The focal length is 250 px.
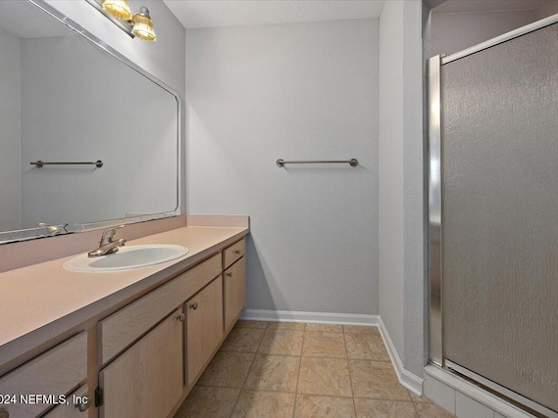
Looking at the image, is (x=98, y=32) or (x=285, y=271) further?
(x=285, y=271)

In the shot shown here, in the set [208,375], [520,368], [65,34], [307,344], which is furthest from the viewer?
[307,344]

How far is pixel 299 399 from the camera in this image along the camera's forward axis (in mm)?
1263

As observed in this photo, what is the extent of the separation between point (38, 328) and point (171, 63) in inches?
76.9

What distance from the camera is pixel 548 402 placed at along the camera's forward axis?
94cm

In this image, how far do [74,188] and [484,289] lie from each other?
6.45 feet

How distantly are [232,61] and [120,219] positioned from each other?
57.7 inches

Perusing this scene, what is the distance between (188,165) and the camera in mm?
2136

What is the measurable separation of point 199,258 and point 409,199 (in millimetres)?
1112

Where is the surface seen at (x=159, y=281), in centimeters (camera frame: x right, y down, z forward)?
(-43, 26, 95)

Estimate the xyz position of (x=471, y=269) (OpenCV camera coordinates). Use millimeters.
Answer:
(921, 290, 1152)

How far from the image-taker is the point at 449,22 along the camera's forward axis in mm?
1847

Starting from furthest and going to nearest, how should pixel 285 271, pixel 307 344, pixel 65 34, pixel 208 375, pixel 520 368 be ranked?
1. pixel 285 271
2. pixel 307 344
3. pixel 208 375
4. pixel 65 34
5. pixel 520 368

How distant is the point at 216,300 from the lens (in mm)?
1468

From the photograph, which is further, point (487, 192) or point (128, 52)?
point (128, 52)

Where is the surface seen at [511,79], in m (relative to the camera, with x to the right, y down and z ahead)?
(1.00, -0.56, 1.03)

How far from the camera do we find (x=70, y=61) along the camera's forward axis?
122 centimetres

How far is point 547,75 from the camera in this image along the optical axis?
94 cm

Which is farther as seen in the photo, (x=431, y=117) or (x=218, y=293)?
(x=218, y=293)

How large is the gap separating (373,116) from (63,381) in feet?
6.83

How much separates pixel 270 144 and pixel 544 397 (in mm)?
2010

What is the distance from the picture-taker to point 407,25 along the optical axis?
4.31ft

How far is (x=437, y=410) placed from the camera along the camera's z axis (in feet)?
3.83
